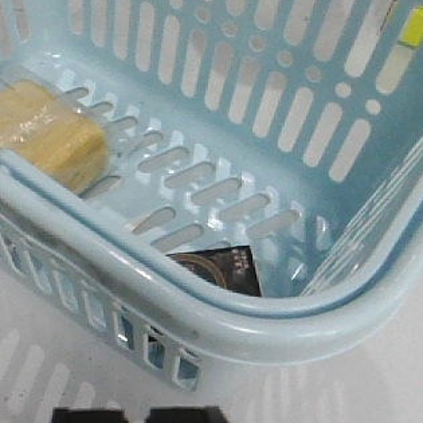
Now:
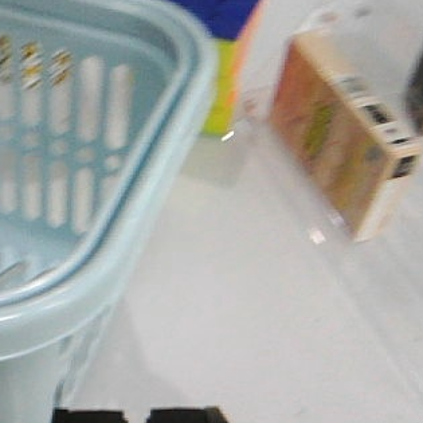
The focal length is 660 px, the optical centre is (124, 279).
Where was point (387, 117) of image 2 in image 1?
out of view
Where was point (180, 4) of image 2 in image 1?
out of view
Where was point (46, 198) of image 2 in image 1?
[280, 119]
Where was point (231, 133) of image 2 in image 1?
out of view
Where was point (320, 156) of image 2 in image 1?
out of view
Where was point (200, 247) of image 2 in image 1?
out of view
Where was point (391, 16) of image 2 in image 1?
out of view
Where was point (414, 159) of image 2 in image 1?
out of view
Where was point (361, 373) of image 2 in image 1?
out of view
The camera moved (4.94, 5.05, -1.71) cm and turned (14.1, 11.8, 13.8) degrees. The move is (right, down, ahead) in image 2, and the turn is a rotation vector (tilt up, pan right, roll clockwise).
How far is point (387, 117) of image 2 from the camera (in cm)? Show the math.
In image 1: out of view, so can't triangulate
Estimated depth ≈ 45.9 cm
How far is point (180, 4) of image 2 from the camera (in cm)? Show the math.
In image 1: out of view, so can't triangulate
Estimated depth ≈ 54.3 cm
